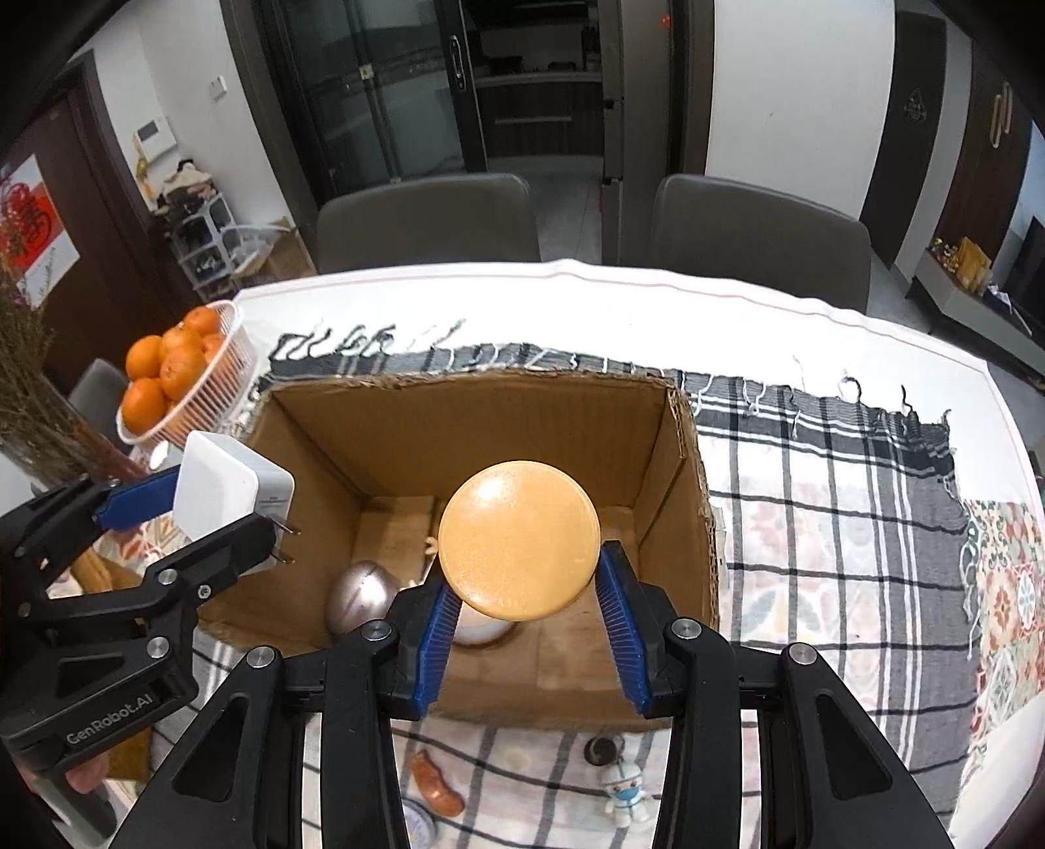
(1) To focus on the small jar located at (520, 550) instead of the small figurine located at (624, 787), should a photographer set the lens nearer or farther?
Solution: nearer
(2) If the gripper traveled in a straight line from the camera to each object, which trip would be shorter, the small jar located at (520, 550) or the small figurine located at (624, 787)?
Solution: the small jar
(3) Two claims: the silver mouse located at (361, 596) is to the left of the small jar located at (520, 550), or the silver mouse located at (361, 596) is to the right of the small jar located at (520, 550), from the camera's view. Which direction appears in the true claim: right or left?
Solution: left
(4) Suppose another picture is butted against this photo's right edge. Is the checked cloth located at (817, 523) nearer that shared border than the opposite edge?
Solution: yes
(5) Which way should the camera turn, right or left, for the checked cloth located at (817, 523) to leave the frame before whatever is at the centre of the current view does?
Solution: left
